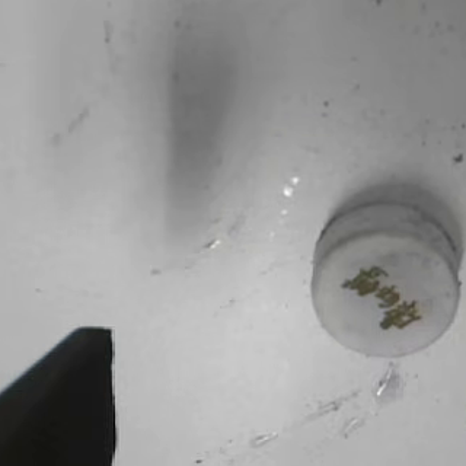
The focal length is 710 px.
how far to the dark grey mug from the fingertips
The camera can't see the dark grey mug from here.
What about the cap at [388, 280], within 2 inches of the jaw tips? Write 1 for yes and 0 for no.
1
